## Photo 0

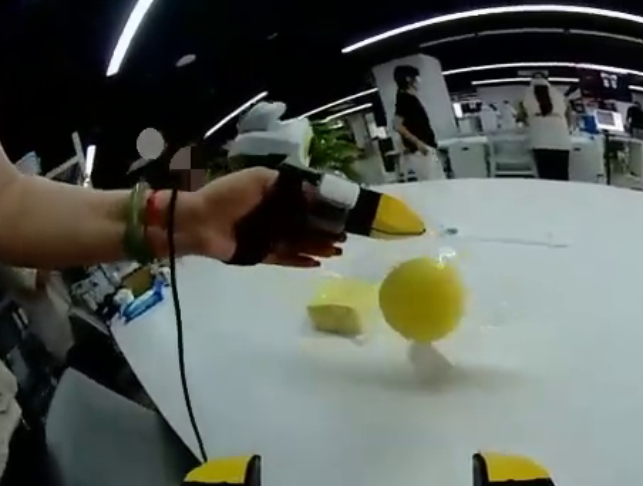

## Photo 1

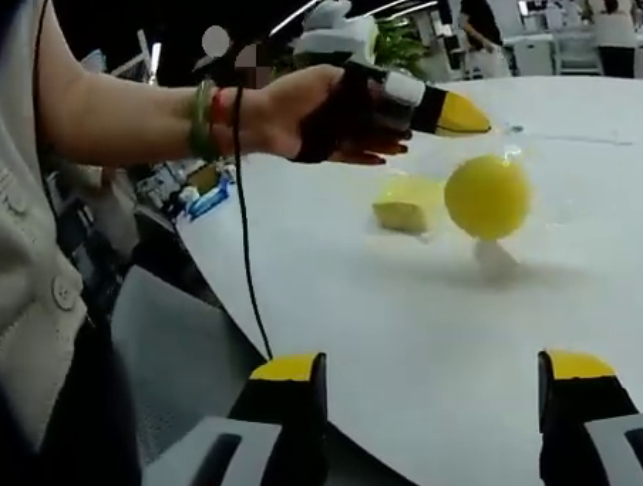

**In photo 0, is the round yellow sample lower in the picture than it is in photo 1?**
Yes.

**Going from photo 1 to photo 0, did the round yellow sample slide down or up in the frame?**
Down.

